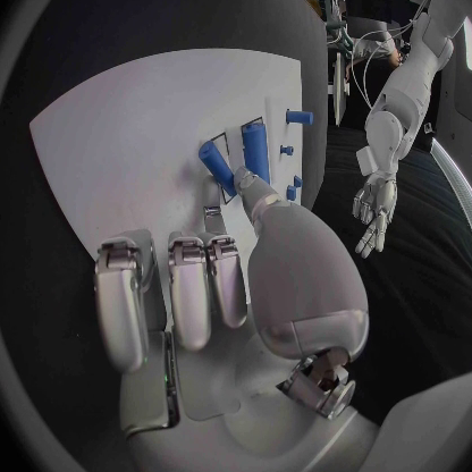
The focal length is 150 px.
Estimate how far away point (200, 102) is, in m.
0.114
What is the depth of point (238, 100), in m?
0.148
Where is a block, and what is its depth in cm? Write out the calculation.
Pixel: (253, 145)
Edge pixels: (244, 152), (267, 151)
Span in pixels = √((267 − 244)² + (152 − 151)²) = 23 px
Real span ≈ 2.4 cm
Depth = focal length × real span / span in pixels = 150 × 2.4 / 23 = 15.7 cm
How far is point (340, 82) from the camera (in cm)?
116.0
